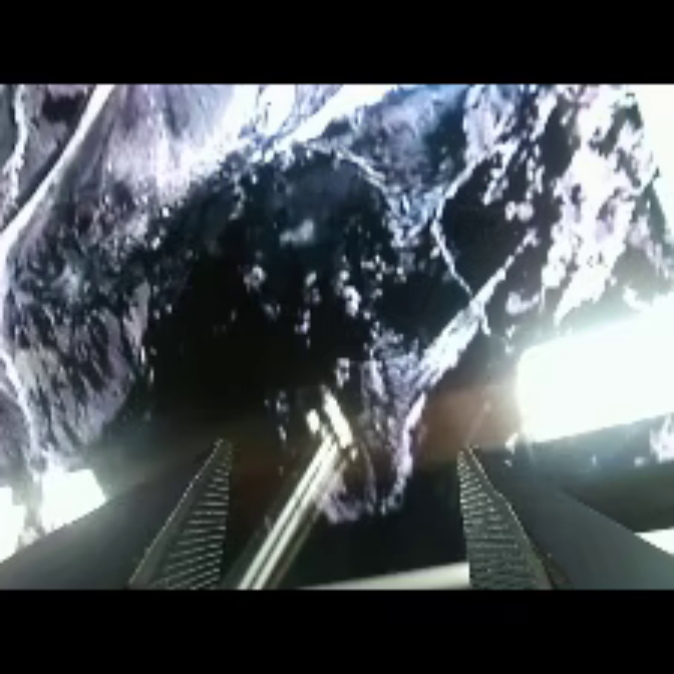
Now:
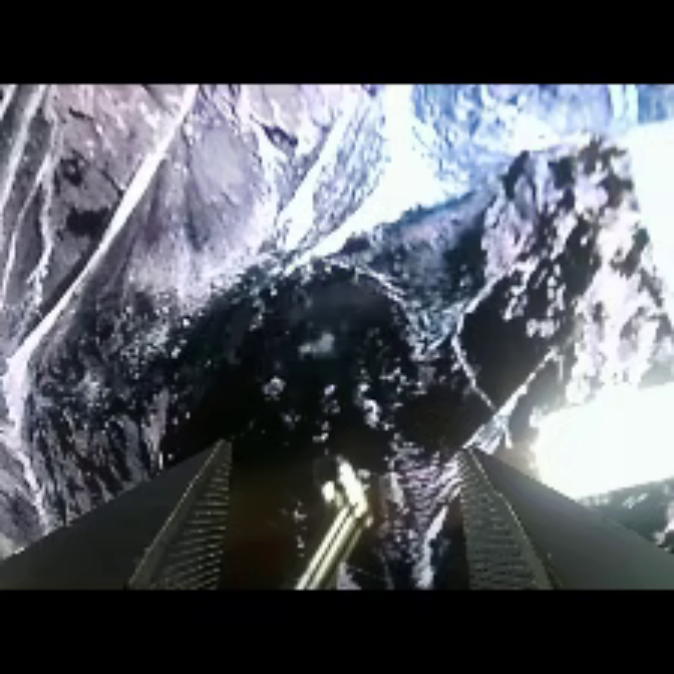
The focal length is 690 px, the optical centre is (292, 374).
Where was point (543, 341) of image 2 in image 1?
[521, 224]
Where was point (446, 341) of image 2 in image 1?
[426, 227]
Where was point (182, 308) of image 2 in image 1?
[161, 197]
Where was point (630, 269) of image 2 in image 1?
[608, 149]
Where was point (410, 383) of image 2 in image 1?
[390, 270]
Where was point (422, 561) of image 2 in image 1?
[401, 447]
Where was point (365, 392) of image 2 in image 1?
[345, 281]
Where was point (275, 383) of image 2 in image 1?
[256, 273]
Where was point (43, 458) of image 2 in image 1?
[25, 356]
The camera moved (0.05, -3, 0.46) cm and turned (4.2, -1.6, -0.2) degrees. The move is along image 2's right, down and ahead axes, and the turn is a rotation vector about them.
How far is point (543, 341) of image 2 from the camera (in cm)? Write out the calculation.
In image 1: (521, 224)
Lens distortion: small
Corrected for the turn = (521, 224) rotated by (-4.2, 1.6, 0.2) degrees = (540, 276)
Disparity in y = 276 − 341 = -65 px
Pixels from centre = 276 − 374 = -98 px
Depth = (focal length × move down − pixels from centre × move ahead) / disparity = (690 × (-3) − (-98) × 0.46) / (-65) = (-2070 − (-45.08)) / (-65) = -2024.92 / (-65) = 31.2 cm
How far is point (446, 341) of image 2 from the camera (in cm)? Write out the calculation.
In image 1: (426, 227)
Lens distortion: small
Corrected for the turn = (426, 227) rotated by (-4.2, 1.6, 0.2) degrees = (445, 279)
Disparity in y = 279 − 341 = -62 px
Pixels from centre = 279 − 374 = -95 px
Depth = (focal length × move down − pixels from centre × move ahead) / disparity = (690 × (-3) − (-95) × 0.46) / (-62) = (-2070 − (-43.7)) / (-62) = -2026.3 / (-62) = 32.7 cm
